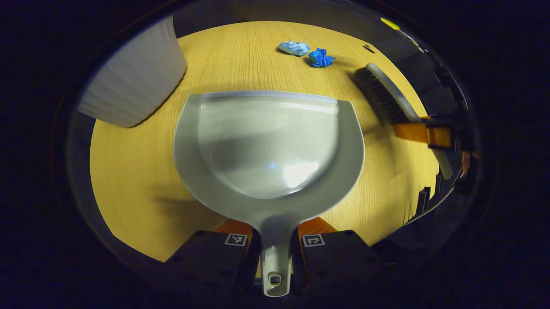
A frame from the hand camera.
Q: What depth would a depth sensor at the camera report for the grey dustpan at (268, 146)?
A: 14.1 centimetres
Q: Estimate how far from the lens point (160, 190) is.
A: 12.0 centimetres
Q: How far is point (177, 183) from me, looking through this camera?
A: 12.5 centimetres
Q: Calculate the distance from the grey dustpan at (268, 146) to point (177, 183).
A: 11.6 centimetres
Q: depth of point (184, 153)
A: 11.2 centimetres
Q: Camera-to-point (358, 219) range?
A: 15.2 centimetres
